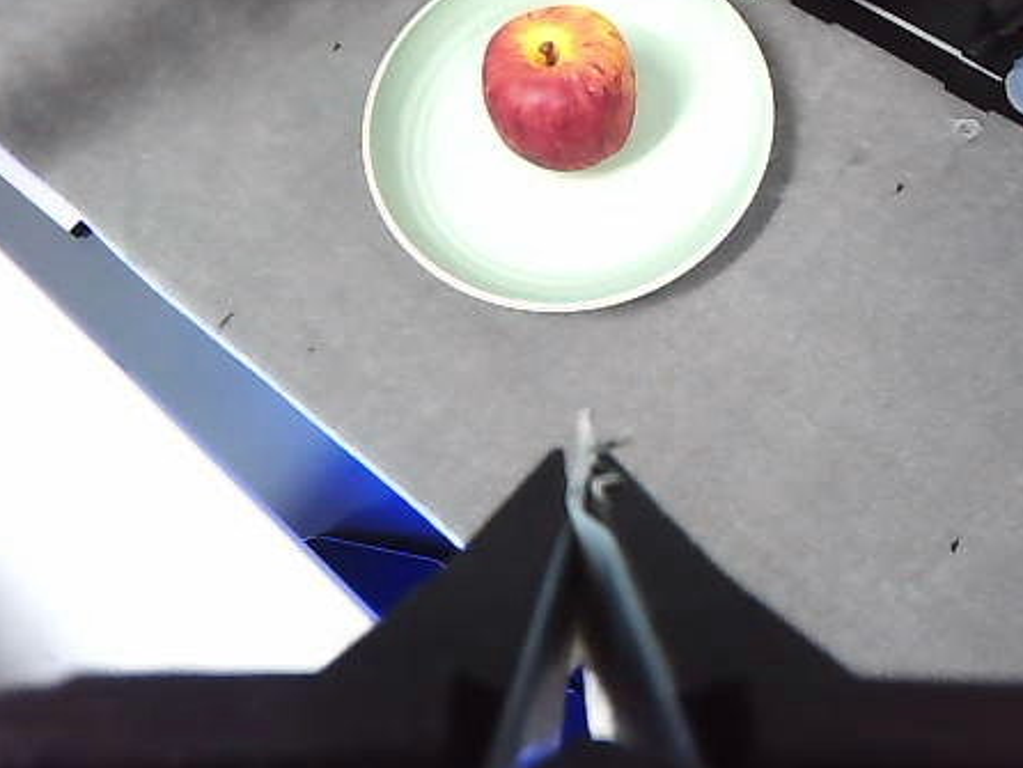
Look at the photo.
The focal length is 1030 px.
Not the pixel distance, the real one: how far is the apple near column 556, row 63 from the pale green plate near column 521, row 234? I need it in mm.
~88 millimeters
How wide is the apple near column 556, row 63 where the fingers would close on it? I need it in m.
~0.067 meters
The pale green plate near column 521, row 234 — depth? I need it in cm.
~49.8 centimeters
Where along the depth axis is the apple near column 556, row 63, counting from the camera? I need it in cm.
~45.5 centimeters
